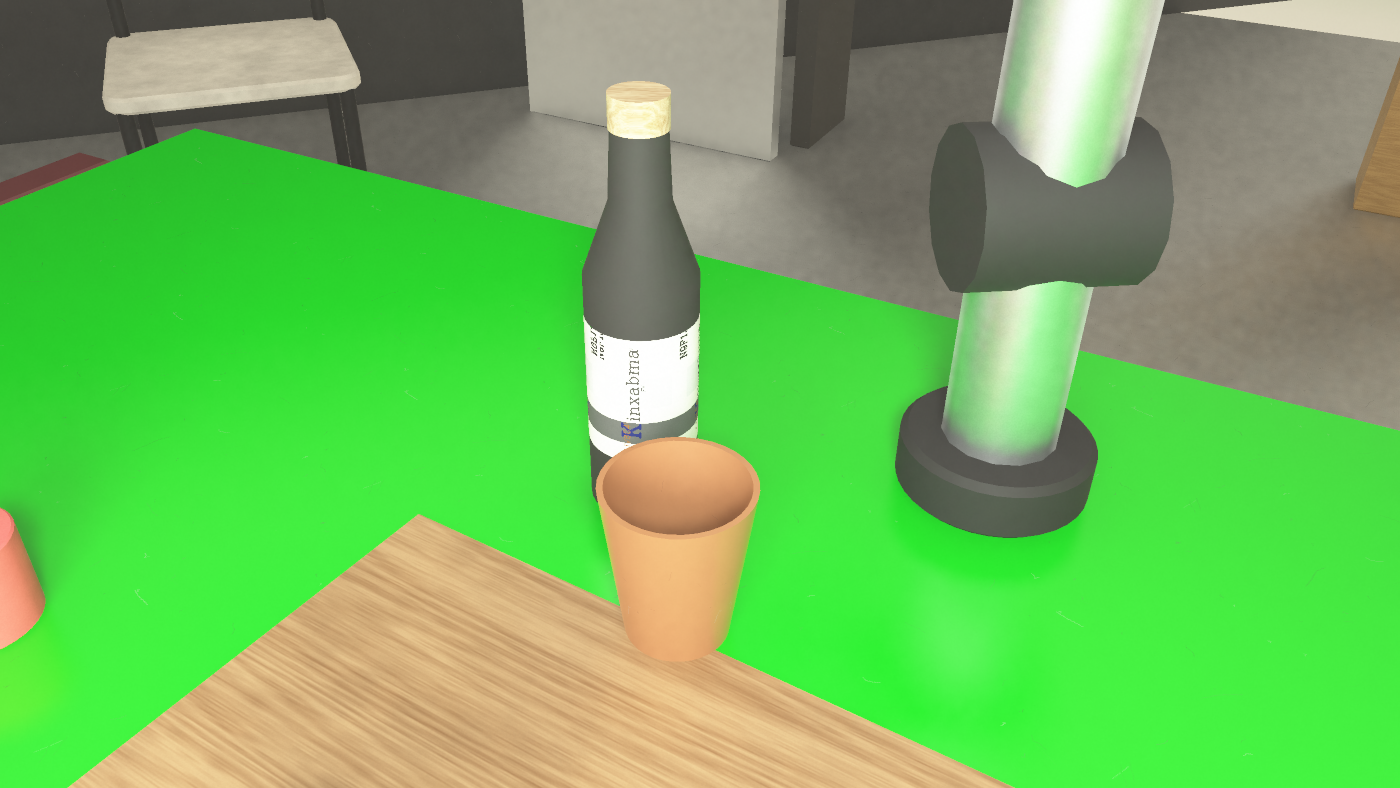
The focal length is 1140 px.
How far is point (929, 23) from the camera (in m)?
3.86
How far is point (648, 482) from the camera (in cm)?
54.9
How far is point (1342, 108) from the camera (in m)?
3.39
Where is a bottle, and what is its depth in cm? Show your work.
Location: (640, 288)
Edges: (583, 292), (699, 292)
Size in pixels = 699 − 583 = 116 px
Actual size ≈ 5.7 cm
Distance = focal length × actual size / size in pixels = 1140 × 5.7 / 116 = 56.0 cm
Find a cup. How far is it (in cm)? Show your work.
Location: (677, 571)
Edges: (641, 651), (689, 438)
Size in pixels = √((689 − 641)² + (651 − 438)²) = 218 px
Actual size ≈ 10.3 cm
Distance = focal length × actual size / size in pixels = 1140 × 10.3 / 218 = 53.9 cm
